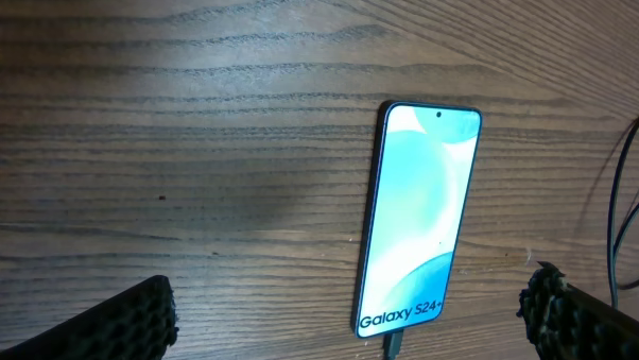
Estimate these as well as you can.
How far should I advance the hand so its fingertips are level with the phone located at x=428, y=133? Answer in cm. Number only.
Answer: 12
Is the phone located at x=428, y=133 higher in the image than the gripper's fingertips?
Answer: yes
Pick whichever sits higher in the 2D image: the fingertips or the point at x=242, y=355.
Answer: the fingertips
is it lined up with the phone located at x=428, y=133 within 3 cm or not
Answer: no
